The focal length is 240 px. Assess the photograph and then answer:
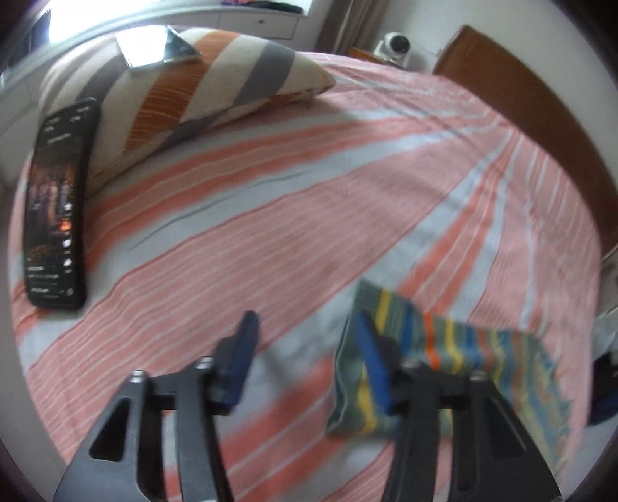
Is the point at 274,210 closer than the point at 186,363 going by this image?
No

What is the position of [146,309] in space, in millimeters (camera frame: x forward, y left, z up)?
(115, 94, -31)

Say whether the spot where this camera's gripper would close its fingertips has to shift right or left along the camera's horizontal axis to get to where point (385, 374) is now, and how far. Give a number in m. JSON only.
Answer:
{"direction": "right", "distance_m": 0.027}

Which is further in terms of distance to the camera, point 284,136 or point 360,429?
point 284,136

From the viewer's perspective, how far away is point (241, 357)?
8.2 centimetres

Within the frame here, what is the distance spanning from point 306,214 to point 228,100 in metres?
0.124

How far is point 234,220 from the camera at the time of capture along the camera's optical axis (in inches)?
6.28

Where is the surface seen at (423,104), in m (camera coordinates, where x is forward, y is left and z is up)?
(0.489, -0.314, 0.408)

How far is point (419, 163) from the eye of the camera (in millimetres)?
283

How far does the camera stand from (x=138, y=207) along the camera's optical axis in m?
0.141

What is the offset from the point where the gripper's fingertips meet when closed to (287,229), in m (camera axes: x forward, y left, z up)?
(0.038, 0.014, 0.054)

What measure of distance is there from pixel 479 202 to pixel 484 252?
0.115 metres

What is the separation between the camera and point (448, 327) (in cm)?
17.0

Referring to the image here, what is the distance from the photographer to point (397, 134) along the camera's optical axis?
310 mm

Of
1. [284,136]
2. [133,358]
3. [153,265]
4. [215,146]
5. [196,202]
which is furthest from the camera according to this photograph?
[284,136]

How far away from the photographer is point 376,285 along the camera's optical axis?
0.168 metres

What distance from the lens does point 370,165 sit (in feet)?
0.791

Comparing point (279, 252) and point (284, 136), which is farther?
point (284, 136)

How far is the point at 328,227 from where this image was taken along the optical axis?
181 millimetres

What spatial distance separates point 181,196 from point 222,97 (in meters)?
0.093

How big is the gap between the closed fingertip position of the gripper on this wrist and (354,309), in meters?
0.040

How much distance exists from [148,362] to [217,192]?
0.416 feet

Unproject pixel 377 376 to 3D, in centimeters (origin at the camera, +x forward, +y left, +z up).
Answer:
(7.6, -2.6, -4.4)

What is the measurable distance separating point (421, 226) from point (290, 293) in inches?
6.00

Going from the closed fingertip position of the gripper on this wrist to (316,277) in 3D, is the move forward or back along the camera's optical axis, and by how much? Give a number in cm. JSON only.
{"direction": "forward", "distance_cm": 2.7}

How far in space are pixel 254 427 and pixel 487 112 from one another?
1625 millimetres

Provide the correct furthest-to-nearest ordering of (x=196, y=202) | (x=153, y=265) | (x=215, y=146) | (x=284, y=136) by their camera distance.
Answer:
(x=284, y=136)
(x=215, y=146)
(x=196, y=202)
(x=153, y=265)
